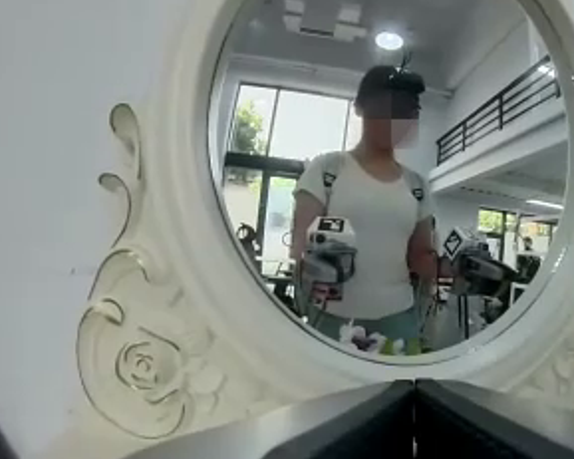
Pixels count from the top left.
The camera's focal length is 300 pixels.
Can you measure the spot at pixel 545,283 to the spot at pixel 153,318 in centimeters? Return JSON.
=> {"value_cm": 40.7}
If you measured from the camera, would the spot at pixel 229,285 or the spot at pixel 541,412 be closer? Return JSON.
=> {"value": "spot at pixel 541,412"}
Please tell me the depth of the spot at pixel 153,318 as seen from the camera. Give it in centimeters. Return JSON.
=> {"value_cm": 27.6}
Please tell me the depth of the spot at pixel 181,14 as seen from the camera. Give it in centimeters. Return JSON.
=> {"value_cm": 28.0}
Is the spot at pixel 255,398 nearer than 35 centimetres to the camera or not? Return JSON.
=> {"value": true}
Give me the depth of the spot at pixel 175,40. Give it in centimeters. Return JSON.
=> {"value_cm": 27.7}
How far does the camera sit from the spot at pixel 545,283 in centimeters? Return JSON.
=> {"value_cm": 25.0}
